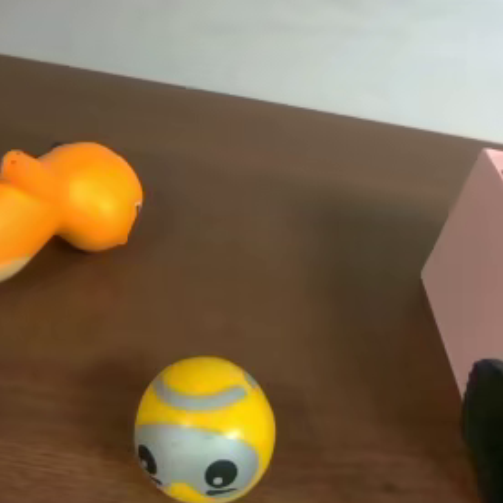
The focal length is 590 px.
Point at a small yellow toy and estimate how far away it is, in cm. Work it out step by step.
Position in the image: (205, 429)
Edges: (135, 431), (274, 431)
Size in the image = 274 − 135 = 139 px
Real size ≈ 5.5 cm
Depth = focal length × real size ÷ size in the image = 590 × 5.5 ÷ 139 = 23.3 cm
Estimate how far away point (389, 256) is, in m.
0.424
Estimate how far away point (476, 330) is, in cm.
32.0
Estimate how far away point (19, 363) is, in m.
0.296
